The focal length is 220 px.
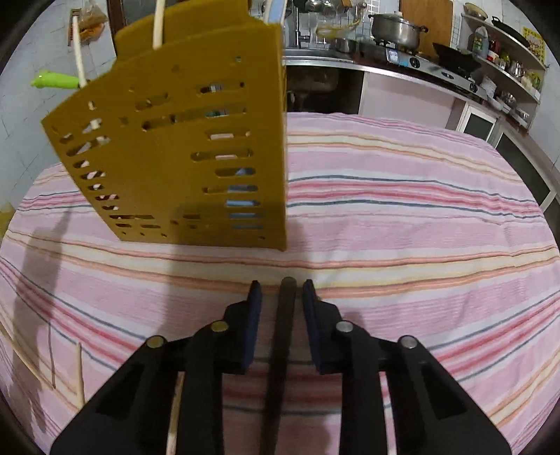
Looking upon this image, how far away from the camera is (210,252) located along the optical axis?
0.470ft

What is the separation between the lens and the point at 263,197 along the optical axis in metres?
0.110

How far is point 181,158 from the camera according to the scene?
0.089 metres

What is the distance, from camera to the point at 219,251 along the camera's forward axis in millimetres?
144

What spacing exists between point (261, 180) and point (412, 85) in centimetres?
100.0

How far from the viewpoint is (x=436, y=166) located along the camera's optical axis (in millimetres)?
187

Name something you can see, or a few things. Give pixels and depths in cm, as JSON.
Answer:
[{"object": "holder", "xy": [182, 147], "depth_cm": 8.5}, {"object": "dark spoon handle", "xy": [284, 333], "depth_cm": 10.9}, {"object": "pink striped cloth", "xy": [403, 210], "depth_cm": 15.5}]

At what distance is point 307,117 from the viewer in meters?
0.241

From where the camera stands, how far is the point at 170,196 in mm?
109

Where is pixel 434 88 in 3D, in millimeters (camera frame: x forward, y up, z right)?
(594, 609, 662)

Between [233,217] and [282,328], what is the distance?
0.069 meters

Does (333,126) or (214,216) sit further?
(333,126)

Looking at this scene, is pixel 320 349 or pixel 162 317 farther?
pixel 162 317

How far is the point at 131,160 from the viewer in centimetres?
8.8

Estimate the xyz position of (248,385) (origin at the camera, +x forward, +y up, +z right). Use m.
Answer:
(0.092, -0.082, -0.017)

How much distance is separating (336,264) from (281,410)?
95mm

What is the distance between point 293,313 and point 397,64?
1.000 m

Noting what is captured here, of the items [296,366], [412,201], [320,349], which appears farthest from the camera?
[412,201]
